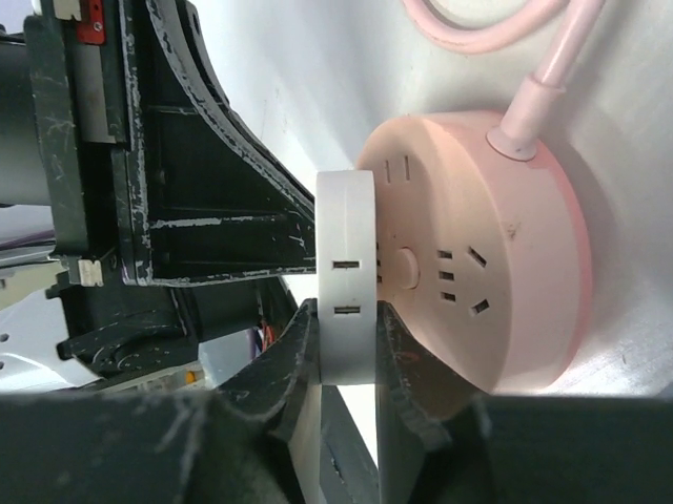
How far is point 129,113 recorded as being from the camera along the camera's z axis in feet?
0.475

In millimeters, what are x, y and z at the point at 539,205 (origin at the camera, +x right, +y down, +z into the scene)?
(51, -12, 113)

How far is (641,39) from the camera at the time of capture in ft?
0.328

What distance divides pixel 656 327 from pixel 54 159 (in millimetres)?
175

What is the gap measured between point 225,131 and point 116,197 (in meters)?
0.042

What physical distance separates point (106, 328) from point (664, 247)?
35.3 cm

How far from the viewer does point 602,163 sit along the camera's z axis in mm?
115

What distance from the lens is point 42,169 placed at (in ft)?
0.485

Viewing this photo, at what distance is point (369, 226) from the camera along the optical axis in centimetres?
12.7

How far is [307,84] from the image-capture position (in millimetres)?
236

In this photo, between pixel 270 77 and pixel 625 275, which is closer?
pixel 625 275

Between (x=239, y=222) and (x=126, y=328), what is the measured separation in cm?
23.1

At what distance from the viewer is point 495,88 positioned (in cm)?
13.7

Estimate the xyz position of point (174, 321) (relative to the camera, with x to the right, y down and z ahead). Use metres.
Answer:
(-0.132, 0.056, 0.374)

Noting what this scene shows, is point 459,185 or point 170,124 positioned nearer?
point 459,185

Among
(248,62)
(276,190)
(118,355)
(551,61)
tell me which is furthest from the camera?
(118,355)

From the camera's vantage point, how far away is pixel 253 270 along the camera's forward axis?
0.180 meters

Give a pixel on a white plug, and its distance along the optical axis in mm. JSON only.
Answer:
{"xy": [345, 278], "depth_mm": 126}
